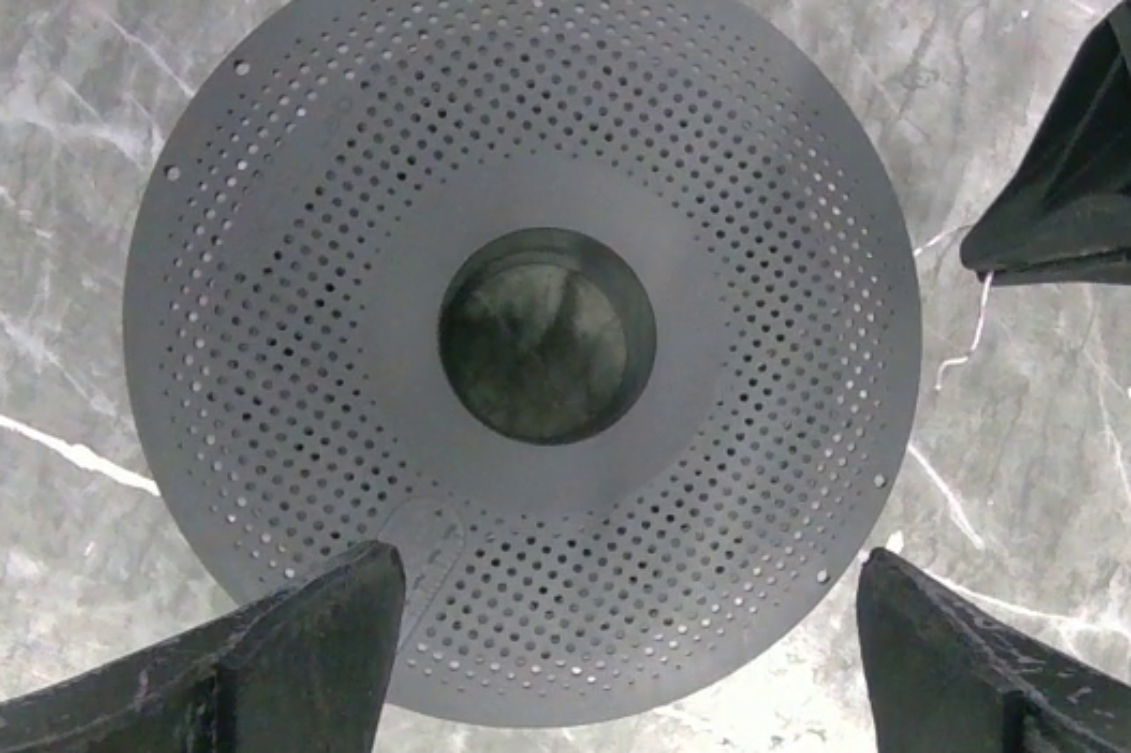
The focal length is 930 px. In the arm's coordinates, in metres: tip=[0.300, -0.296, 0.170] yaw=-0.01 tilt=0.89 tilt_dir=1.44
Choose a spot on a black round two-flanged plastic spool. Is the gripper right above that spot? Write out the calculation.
Black round two-flanged plastic spool: at (511, 123)
Spot straight below the gripper: (588, 517)
Error right in the image ≈ -0.021 m
Error up in the image ≈ 0.099 m
Image right, in the arm's axes = (cos(yaw), sin(yaw)) = (cos(-0.01), sin(-0.01)) = (1.000, -0.010)
Image up, in the arm's axes = (-sin(yaw), cos(yaw)) = (0.010, 1.000)
Move = error right * image right + error up * image up = -0.021 * (1.000, -0.010) + 0.099 * (0.010, 1.000) = (-0.020, 0.099) m
Target = tip + move = (0.300, -0.296) + (-0.020, 0.099) = (0.280, -0.197) m
Length of the move = sqrt((-0.020)^2 + 0.099^2) = 0.101 m
Lined up (within 0.02 m)? 0.101 >= 0.02, so no
